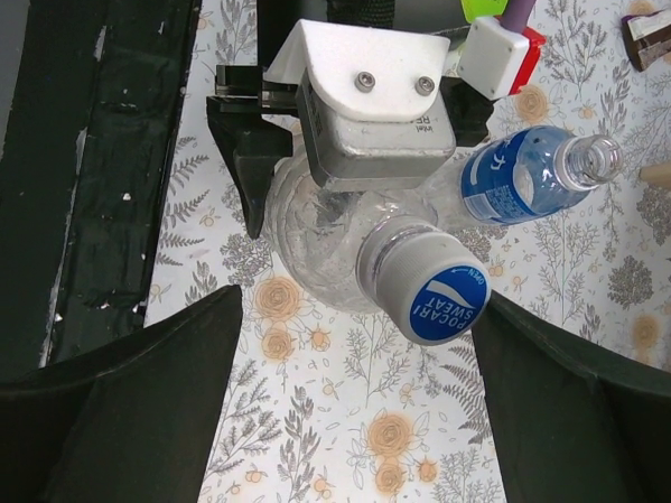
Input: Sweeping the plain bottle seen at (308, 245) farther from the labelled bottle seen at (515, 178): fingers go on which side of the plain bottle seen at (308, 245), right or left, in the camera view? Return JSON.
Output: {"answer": "right"}
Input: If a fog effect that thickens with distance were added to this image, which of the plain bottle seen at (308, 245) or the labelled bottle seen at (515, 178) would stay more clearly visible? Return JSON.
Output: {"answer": "the plain bottle"}
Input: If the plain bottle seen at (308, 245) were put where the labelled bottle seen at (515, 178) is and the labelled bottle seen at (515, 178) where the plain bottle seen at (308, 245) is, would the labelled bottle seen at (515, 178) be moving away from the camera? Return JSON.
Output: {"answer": "no"}
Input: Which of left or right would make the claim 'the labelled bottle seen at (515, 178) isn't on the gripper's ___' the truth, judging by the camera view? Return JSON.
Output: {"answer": "left"}
